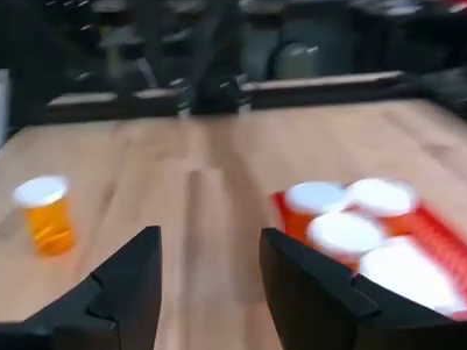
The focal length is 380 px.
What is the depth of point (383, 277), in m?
0.214
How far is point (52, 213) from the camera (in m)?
0.347
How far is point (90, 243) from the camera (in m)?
0.378
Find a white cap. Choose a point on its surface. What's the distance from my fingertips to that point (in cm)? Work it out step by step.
Where the fingertips would meet: pixel (217, 241), depth ≈ 10.9 cm
White cap: pixel (42, 191), depth ≈ 34.7 cm
Ahead = object depth − fingertip depth = 34.7 − 10.9 = 23.8 cm
Right of the fingertips ≈ -13.7 cm
Down from the fingertips ≈ -0.6 cm
Total distance = √(ahead² + right² + down²) = √(23.8² + (-13.7)² + (-0.6)²) = 27.5 cm
